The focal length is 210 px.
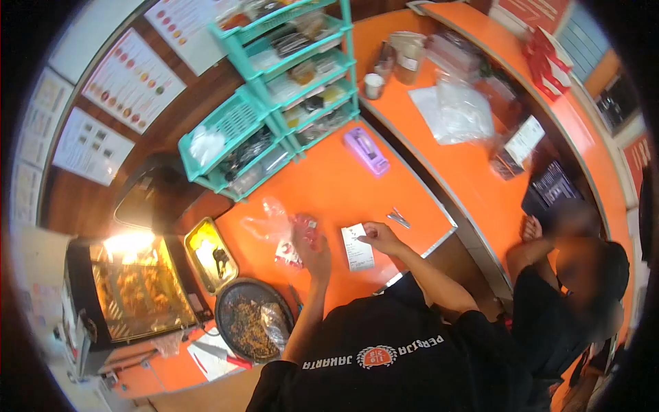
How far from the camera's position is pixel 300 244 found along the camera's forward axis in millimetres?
546

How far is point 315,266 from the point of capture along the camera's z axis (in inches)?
21.27

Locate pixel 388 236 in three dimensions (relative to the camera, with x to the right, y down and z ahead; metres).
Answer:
(0.156, 0.065, 0.586)

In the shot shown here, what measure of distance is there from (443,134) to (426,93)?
0.205 m

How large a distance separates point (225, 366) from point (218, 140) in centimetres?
93.2

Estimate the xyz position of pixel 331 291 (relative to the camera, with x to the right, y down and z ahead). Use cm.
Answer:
(-0.8, 25.9, 66.7)

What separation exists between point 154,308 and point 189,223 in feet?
1.542

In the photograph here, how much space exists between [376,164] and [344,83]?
0.358m

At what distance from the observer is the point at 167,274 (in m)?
0.652

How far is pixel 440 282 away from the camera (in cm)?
44.5

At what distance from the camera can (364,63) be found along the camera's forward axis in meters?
0.698

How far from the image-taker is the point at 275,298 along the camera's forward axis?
2.243 feet

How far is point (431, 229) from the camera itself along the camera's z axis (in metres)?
0.813

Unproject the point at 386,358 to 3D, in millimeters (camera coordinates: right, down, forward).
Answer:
(78, 213, 250)

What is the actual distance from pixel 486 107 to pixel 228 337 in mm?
1428

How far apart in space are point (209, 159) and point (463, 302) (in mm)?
804

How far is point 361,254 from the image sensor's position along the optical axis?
25.09 inches

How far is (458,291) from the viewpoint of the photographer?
1.361 feet
